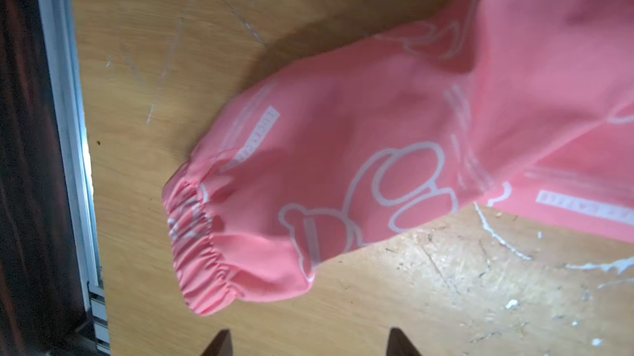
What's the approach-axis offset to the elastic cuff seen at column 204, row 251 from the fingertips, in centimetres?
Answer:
roughly 4.9 cm
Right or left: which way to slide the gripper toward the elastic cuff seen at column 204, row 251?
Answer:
left
